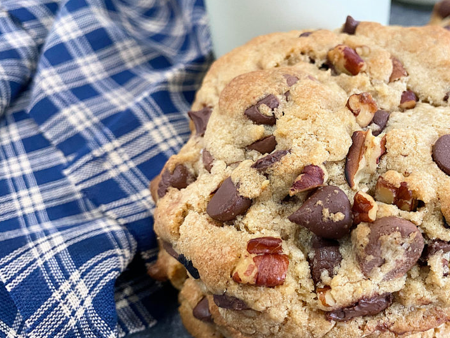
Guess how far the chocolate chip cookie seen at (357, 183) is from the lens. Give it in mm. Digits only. 180
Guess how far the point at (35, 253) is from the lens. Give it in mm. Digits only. 209
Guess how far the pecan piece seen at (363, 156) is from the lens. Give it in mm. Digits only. 180
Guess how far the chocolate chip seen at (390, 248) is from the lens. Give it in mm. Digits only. 167
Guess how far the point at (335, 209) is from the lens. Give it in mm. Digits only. 169
